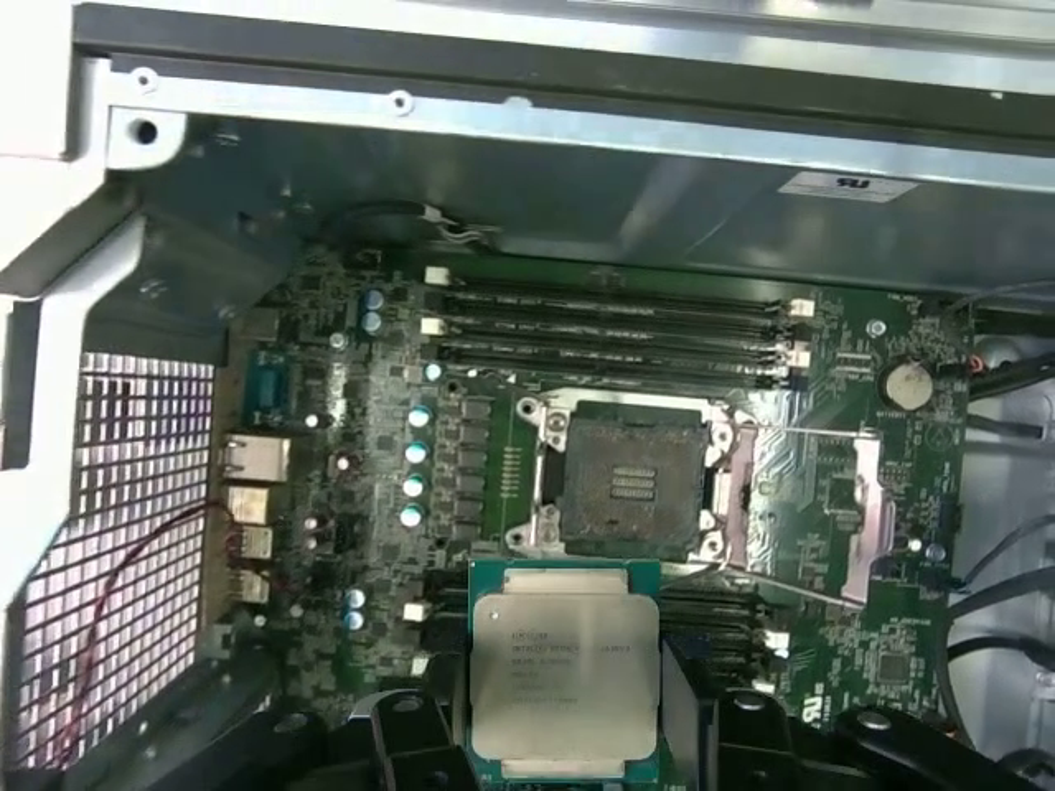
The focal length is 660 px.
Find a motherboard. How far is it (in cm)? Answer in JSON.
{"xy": [449, 411], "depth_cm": 27.8}
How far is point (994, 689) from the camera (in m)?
0.30
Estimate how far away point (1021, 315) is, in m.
0.30
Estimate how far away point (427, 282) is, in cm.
27.7
